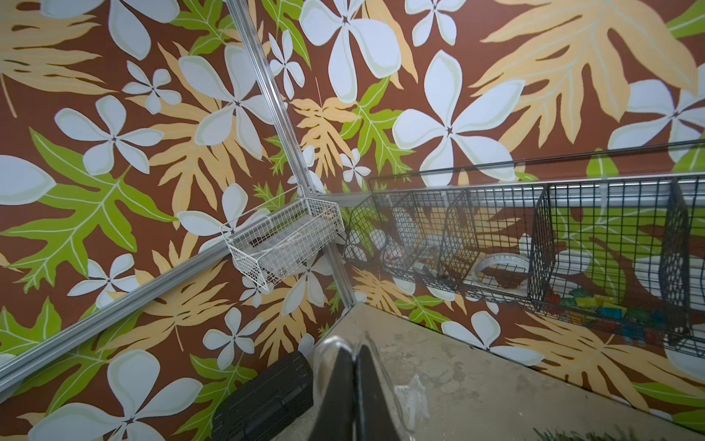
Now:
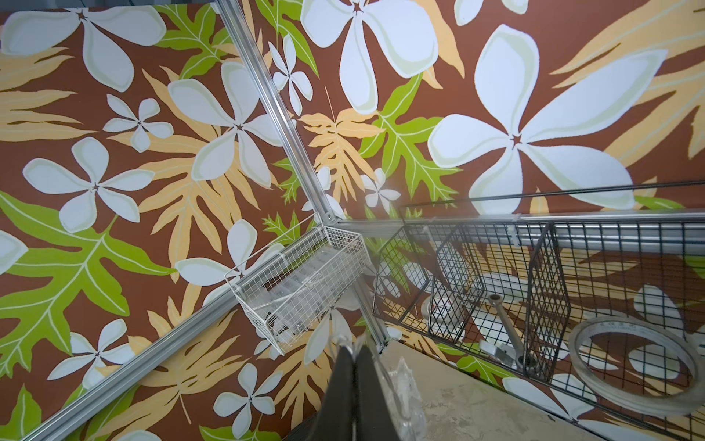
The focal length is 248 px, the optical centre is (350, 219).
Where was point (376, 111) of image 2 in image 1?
[355, 102]
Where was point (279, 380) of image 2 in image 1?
[259, 326]
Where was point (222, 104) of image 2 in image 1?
[224, 81]
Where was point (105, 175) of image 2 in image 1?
[123, 130]
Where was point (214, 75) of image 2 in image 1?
[219, 55]
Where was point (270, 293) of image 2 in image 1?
[256, 248]
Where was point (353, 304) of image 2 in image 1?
[327, 270]
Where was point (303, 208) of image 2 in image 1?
[288, 181]
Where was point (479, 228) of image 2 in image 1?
[424, 194]
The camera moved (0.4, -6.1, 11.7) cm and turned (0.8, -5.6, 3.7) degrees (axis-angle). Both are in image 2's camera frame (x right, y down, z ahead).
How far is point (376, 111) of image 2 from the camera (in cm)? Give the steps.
Same point in image 1: (355, 102)
Lens distortion: small, but non-square pixels can throw off triangulation
Depth by eye ≈ 42.1 cm
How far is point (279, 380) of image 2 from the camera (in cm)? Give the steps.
Same point in image 1: (259, 326)
Lens distortion: small, but non-square pixels can throw off triangulation
Depth by eye ≈ 61.6 cm
